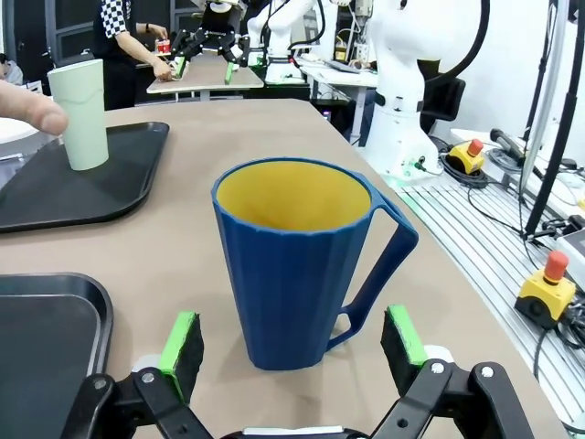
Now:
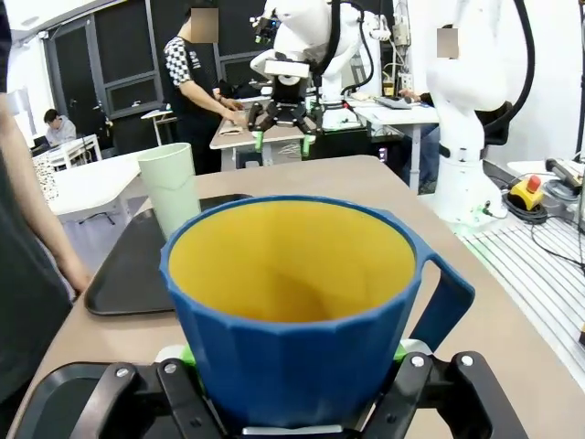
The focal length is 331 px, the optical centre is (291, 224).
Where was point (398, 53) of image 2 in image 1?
[357, 23]
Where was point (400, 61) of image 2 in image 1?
[358, 30]
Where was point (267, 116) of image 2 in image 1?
[193, 43]
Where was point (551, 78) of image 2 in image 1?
[510, 63]
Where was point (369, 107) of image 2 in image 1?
[317, 67]
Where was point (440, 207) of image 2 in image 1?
[370, 157]
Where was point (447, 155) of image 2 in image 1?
[382, 103]
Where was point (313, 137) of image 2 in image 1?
[237, 66]
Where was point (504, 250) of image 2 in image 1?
[435, 206]
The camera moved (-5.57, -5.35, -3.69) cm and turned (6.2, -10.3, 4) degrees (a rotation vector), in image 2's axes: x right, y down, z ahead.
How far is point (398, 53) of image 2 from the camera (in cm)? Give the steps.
In image 1: (357, 23)
Lens distortion: too large to triangulate
Estimated depth ≈ 441.6 cm
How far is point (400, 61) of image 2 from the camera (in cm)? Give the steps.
In image 1: (358, 30)
Lens distortion: too large to triangulate
Estimated depth ≈ 447.7 cm
